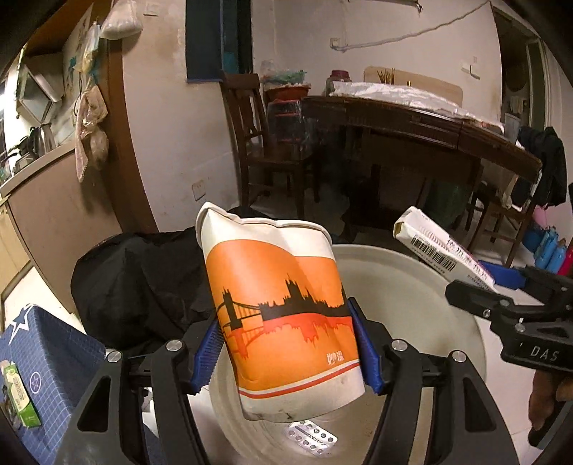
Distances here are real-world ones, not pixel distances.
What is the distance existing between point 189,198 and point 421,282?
1.05 m

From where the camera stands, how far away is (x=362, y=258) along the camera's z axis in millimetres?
242

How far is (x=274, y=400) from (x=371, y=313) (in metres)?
0.25

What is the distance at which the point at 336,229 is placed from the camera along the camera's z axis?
123.1 cm

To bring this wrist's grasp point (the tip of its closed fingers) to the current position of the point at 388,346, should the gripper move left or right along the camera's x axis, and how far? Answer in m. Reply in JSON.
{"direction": "right", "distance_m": 0.040}

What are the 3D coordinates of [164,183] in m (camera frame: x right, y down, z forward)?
(-0.535, -0.264, 0.839)

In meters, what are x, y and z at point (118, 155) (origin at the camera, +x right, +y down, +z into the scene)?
(-0.636, -0.334, 0.605)

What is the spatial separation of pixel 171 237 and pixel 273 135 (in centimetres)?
102.0

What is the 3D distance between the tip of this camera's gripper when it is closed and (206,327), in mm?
58

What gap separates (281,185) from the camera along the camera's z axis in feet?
5.49

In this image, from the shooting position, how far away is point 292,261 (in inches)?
3.65

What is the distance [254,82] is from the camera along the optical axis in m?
1.15

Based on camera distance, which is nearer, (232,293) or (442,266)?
(232,293)

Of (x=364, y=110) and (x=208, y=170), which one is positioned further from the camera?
(x=208, y=170)

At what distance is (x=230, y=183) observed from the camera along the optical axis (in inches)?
51.58

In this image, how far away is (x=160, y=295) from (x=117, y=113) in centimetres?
68.6

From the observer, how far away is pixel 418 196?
894 mm

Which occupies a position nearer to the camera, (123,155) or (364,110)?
(364,110)

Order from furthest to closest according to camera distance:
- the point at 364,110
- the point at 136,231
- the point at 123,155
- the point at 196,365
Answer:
the point at 136,231
the point at 123,155
the point at 364,110
the point at 196,365

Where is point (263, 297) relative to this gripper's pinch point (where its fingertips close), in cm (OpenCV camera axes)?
(-0.8, -1.6, -5.6)

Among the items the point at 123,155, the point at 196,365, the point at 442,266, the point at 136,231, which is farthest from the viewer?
the point at 136,231

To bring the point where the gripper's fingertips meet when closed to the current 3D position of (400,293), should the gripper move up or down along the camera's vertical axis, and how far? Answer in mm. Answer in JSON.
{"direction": "down", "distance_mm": 27}

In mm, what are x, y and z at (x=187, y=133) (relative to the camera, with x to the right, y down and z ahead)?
(-467, -523, 881)

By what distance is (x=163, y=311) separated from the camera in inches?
25.49

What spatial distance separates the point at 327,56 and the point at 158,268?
1.73 metres

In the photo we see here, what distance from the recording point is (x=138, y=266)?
608 mm

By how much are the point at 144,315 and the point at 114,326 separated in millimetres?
125
